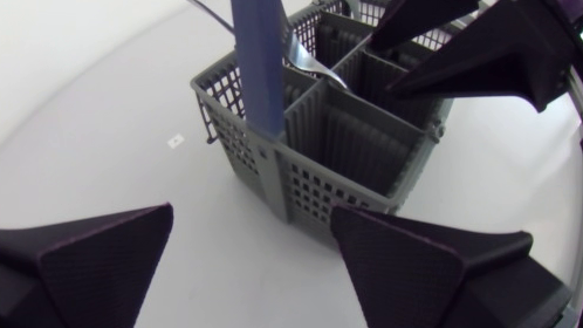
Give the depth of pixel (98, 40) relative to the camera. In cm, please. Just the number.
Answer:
42
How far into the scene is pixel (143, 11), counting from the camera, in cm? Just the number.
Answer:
46
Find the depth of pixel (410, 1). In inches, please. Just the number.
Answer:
4
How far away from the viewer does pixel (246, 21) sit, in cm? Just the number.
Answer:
9
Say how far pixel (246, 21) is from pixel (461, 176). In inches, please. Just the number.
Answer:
10
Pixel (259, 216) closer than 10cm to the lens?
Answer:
No
